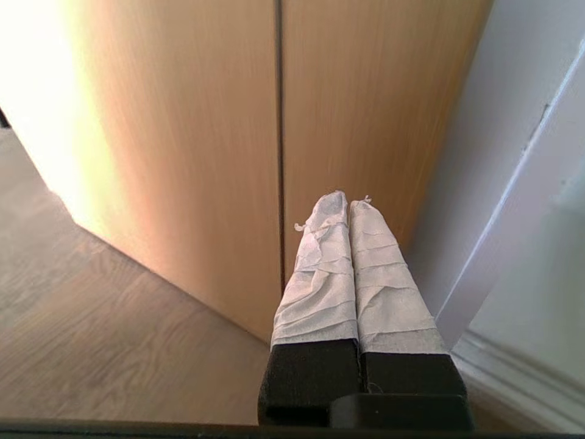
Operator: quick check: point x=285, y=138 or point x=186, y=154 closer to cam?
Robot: Point x=285, y=138.
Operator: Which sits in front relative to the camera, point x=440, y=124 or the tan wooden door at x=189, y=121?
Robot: Point x=440, y=124.
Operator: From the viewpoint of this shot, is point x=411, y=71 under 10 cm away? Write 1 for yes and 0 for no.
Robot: 0
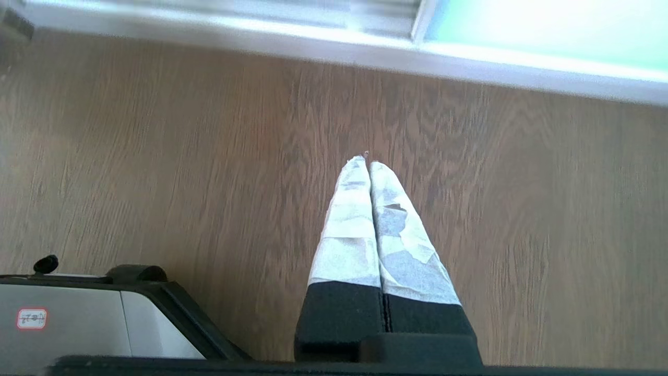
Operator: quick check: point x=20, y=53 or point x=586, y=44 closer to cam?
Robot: Point x=586, y=44.
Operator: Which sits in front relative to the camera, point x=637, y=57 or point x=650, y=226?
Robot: Point x=637, y=57.
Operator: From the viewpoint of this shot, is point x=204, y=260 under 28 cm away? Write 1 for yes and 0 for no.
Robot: 0
